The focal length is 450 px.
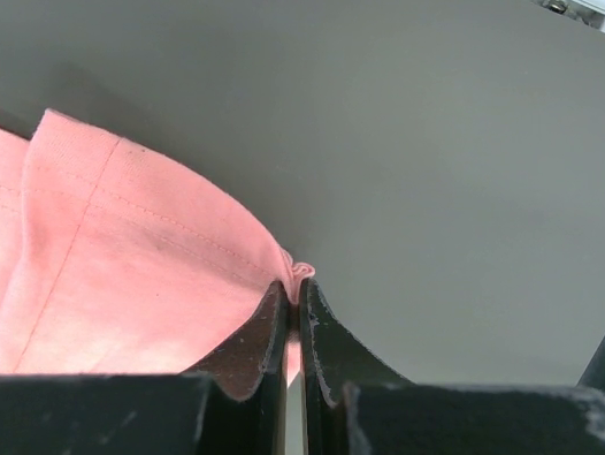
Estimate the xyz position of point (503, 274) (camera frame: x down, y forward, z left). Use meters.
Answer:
(0.019, 0.177, -0.079)

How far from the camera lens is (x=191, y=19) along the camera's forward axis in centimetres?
13.7

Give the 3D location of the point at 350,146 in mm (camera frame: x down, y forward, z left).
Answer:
(-27, 154, -16)

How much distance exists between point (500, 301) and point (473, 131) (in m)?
0.07

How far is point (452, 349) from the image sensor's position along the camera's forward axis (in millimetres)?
185

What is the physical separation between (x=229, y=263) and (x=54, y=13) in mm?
91

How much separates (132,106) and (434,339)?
141mm

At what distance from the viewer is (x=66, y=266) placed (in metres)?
0.15

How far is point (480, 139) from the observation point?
0.521 feet

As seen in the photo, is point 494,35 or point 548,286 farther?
point 548,286

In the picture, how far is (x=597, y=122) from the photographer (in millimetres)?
162

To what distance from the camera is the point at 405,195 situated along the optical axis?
0.16 m

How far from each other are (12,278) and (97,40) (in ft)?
0.27

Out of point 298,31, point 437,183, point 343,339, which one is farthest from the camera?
point 437,183

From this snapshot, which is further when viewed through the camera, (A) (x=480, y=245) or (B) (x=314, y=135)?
(A) (x=480, y=245)

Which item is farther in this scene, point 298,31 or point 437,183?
point 437,183

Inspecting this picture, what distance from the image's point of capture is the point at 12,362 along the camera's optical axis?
0.15 m

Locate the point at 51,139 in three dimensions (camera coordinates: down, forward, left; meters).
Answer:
(-0.027, 0.139, 0.078)

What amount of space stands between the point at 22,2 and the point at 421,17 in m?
0.12

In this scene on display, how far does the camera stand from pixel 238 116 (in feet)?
0.48

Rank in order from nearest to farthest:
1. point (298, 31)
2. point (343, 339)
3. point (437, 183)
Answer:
point (343, 339), point (298, 31), point (437, 183)

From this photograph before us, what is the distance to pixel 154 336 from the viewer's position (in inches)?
6.18
